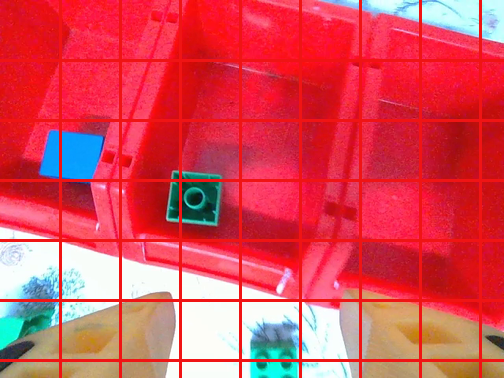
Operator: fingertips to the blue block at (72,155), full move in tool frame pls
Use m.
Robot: left by 0.125, up by 0.004 and forward by 0.130
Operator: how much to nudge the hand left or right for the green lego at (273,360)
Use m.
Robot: right by 0.012
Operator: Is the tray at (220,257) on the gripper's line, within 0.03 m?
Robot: No
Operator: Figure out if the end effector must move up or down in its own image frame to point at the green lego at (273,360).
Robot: down
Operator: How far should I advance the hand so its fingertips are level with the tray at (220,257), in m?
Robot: 0.084
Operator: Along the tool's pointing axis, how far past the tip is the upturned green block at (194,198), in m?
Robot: 0.112
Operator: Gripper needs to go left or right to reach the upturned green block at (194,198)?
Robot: left
